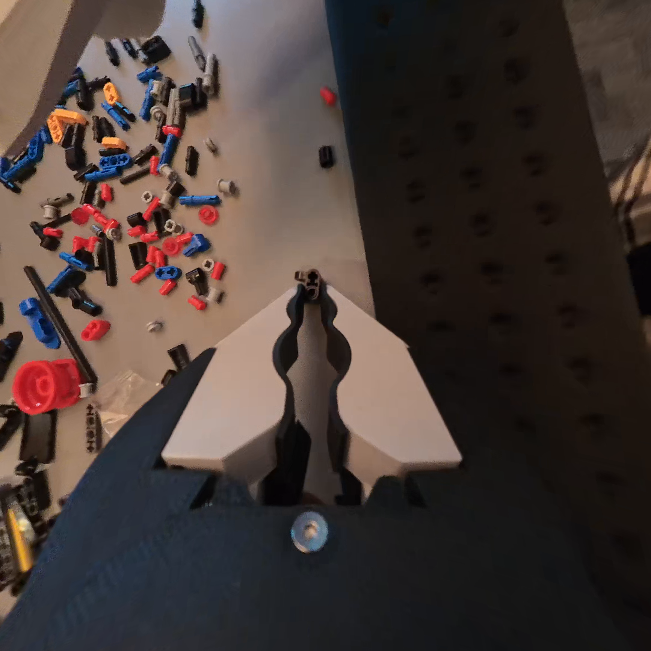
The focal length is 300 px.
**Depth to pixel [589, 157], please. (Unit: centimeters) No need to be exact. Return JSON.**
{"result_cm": 13}

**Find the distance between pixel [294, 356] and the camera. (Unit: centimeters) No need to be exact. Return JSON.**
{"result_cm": 11}

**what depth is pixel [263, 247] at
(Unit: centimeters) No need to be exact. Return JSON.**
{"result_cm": 17}

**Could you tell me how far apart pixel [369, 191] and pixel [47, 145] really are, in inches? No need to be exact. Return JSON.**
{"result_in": 9}

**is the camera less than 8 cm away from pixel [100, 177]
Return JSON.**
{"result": false}

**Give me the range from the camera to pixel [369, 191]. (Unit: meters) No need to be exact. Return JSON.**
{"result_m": 0.14}

